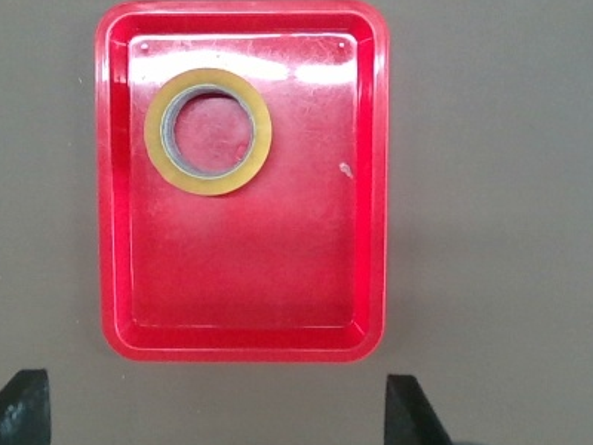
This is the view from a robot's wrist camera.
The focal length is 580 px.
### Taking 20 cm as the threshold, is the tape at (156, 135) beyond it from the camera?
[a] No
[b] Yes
[b] Yes

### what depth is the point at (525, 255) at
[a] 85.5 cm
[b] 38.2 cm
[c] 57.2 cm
[c] 57.2 cm

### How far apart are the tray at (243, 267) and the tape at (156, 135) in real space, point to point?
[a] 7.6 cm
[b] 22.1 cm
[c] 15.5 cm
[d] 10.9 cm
[c] 15.5 cm

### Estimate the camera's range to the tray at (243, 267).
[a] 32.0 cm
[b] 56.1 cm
[b] 56.1 cm

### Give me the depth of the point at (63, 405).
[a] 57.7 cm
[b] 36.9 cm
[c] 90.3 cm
[a] 57.7 cm

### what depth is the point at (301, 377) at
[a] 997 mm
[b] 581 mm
[b] 581 mm

